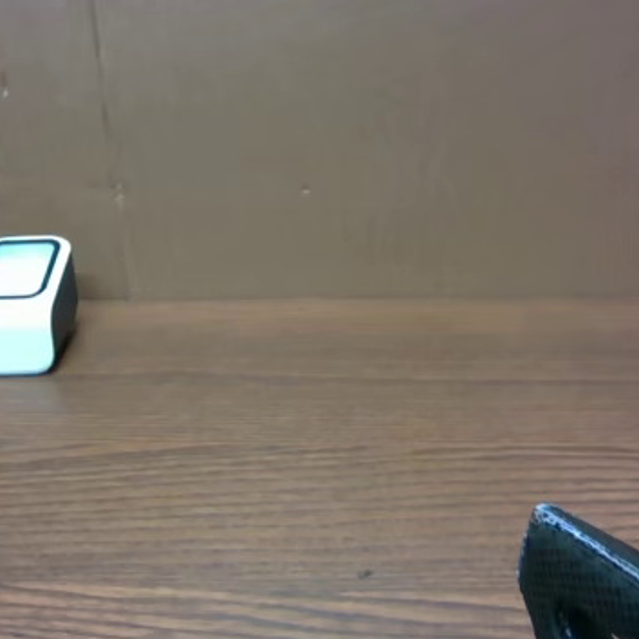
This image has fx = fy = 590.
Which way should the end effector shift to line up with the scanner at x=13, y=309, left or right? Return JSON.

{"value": "left"}

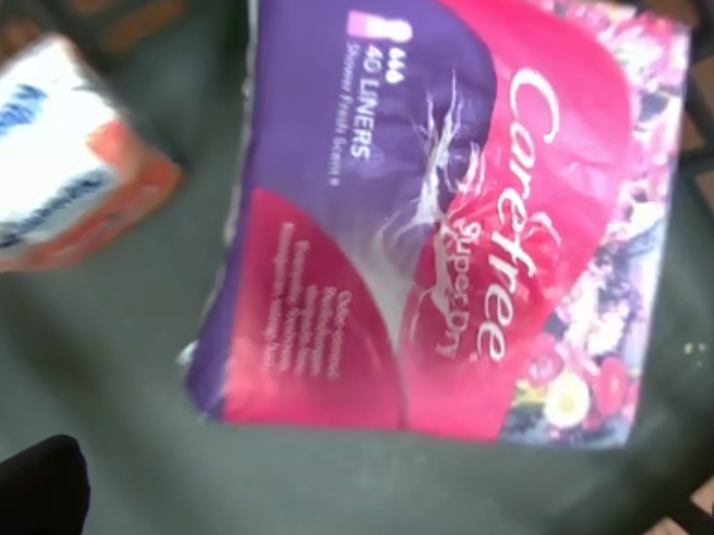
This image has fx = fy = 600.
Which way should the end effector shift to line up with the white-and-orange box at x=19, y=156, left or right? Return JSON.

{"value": "left"}

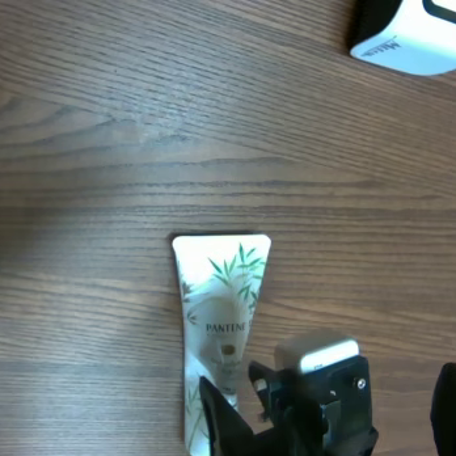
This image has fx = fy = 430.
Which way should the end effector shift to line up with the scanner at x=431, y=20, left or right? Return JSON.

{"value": "right"}

